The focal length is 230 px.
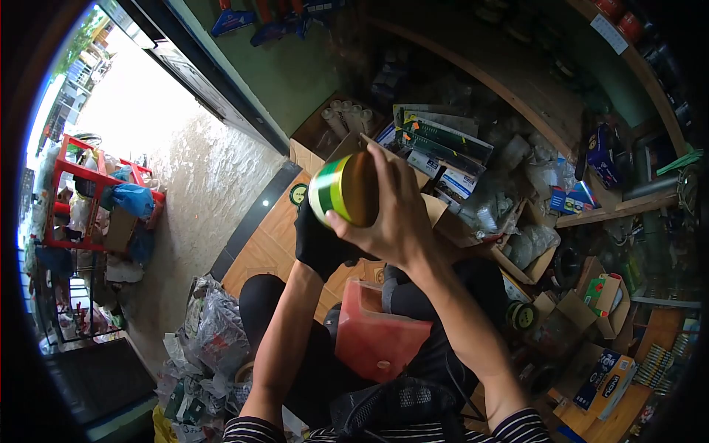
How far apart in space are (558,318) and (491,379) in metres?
0.770

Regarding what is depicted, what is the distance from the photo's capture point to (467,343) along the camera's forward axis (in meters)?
0.278

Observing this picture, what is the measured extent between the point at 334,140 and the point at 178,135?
1.279 metres

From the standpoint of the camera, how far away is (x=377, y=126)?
81.1cm

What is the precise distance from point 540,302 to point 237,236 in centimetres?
140.7

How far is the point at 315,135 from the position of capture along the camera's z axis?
0.867 metres

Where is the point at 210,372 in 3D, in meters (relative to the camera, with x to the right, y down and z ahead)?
(-0.808, 0.747, 0.779)

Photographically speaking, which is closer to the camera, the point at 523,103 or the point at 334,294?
the point at 523,103

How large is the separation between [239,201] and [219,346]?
0.724 metres

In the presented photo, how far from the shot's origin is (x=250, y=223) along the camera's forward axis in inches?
39.19

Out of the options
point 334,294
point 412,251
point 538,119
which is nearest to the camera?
point 412,251

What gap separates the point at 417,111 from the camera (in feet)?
2.061

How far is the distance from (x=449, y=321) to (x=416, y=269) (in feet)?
0.313

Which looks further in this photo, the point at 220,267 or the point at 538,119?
the point at 220,267

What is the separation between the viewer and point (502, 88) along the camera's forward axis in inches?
16.68

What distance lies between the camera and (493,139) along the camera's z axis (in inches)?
27.69

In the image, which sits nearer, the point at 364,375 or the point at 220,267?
the point at 364,375

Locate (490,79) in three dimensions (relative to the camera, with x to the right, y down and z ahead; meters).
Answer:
(0.318, -0.380, 0.427)

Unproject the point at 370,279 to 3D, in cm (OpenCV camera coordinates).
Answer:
(1.4, 21.7, 94.4)

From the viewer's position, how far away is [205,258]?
1011mm

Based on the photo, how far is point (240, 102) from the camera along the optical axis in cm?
56.5

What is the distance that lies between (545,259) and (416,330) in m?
0.680

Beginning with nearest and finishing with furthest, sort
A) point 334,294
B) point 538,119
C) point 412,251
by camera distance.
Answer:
point 412,251 < point 538,119 < point 334,294
